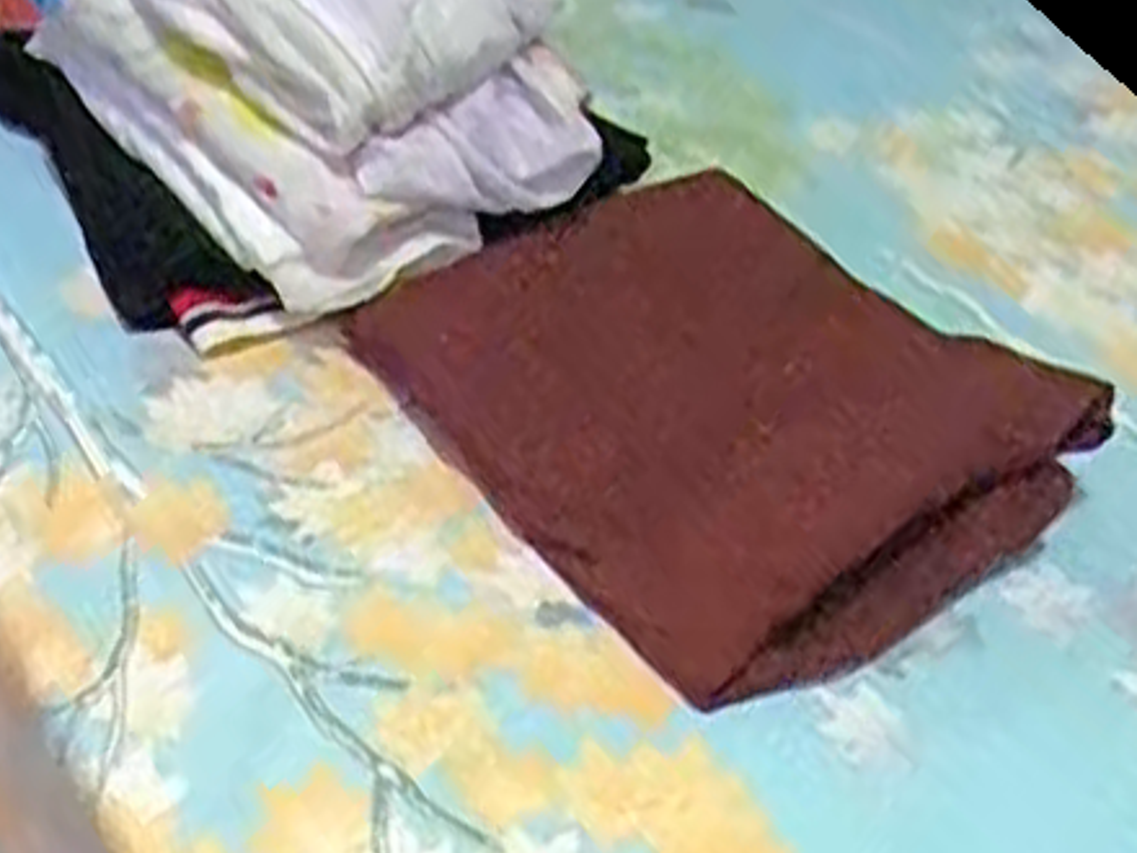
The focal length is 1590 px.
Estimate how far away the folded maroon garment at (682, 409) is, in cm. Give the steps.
Edge pixels: (344, 321), (1112, 404)
Physical span ≈ 31.8 cm
Apparent span = √((1112 - 344)² + (404 - 321)²) = 772 px
Distance = focal length × physical span / apparent span = 1590 × 31.8 / 772 = 65.5 cm
